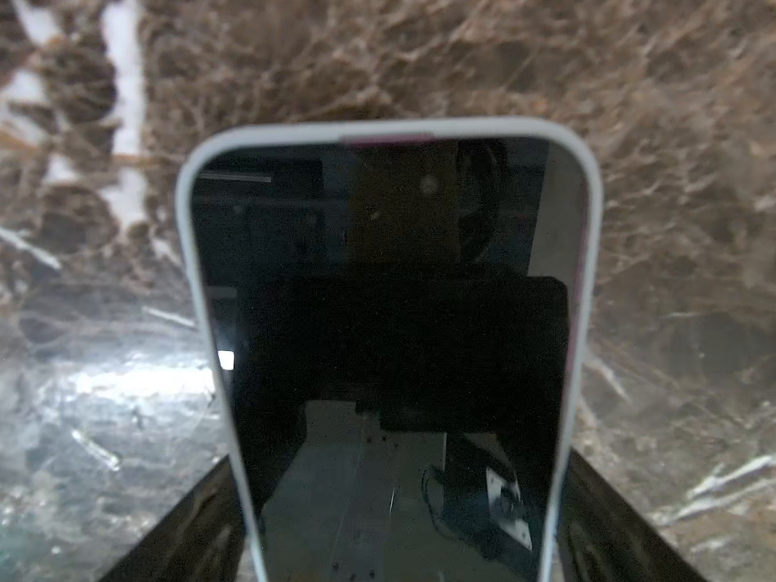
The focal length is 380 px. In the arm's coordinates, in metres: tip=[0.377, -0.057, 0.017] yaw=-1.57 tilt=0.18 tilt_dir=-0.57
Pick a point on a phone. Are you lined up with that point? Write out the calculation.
Phone: at (391, 248)
Spot straight below the gripper: (396, 471)
Gap right in the picture ≈ 0.000 m
Gap up in the picture ≈ 0.053 m
Picture right, in the arm's axes = (cos(yaw), sin(yaw)) = (cos(-1.57), sin(-1.57)) = (0.001, -1.000)
Picture up, in the arm's axes = (-sin(yaw), cos(yaw)) = (1.000, 0.001)
Move = gap right × picture right + gap up × picture up = 0.000 × (0.001, -1.000) + 0.053 × (1.000, 0.001) = (0.053, 0.000) m
Goal = tip + move = (0.377, -0.057) + (0.053, 0.000) = (0.430, -0.057) m
Length of the move = √(0.053² + 0.000²) = 0.053 m
Lined up (within 0.02 m)? 0.053 ≥ 0.02, so no
